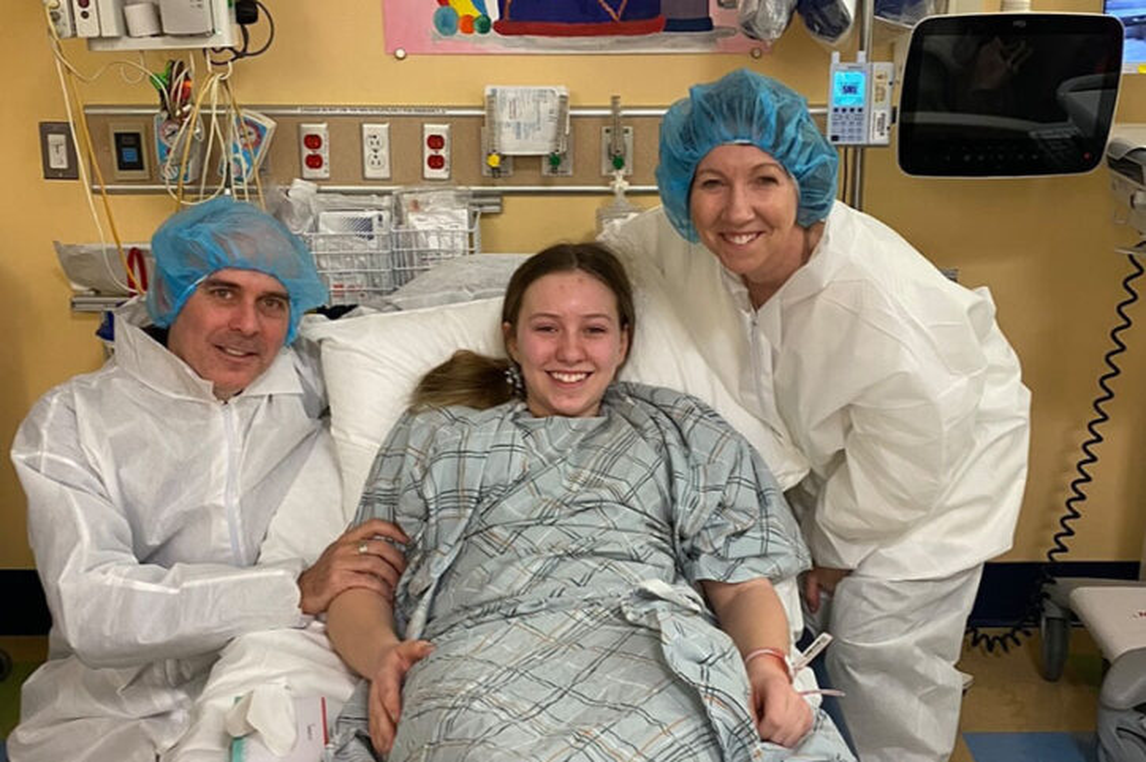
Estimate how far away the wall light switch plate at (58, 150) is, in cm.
263.7
